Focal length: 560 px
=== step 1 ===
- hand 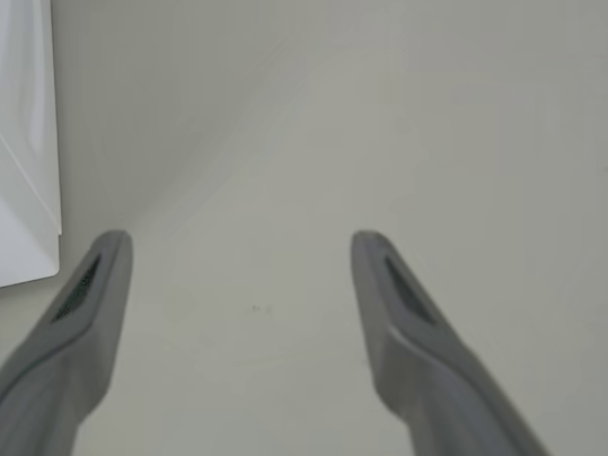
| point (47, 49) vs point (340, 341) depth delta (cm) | 15 |
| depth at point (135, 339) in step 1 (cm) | 49 |
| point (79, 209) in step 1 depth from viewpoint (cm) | 55 |
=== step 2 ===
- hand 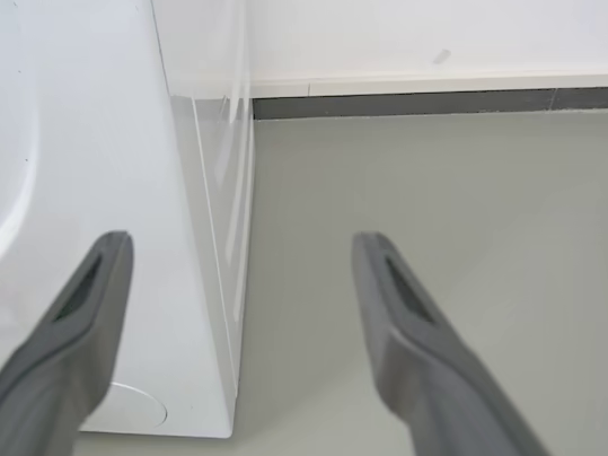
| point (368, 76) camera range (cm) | 93 |
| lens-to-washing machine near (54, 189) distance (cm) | 31 |
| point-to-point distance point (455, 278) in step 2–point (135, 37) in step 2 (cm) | 58 |
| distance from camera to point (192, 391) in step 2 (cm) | 49 |
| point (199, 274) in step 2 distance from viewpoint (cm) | 37 |
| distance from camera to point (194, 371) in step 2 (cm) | 46 |
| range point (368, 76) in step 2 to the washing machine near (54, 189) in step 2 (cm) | 71 |
